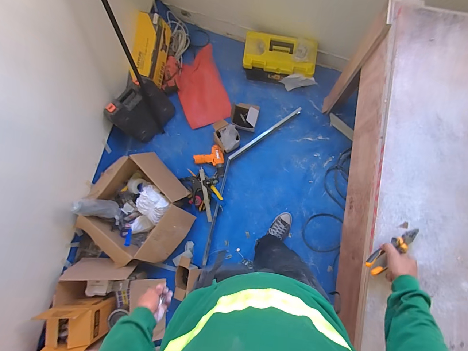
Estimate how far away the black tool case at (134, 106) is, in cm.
127.0
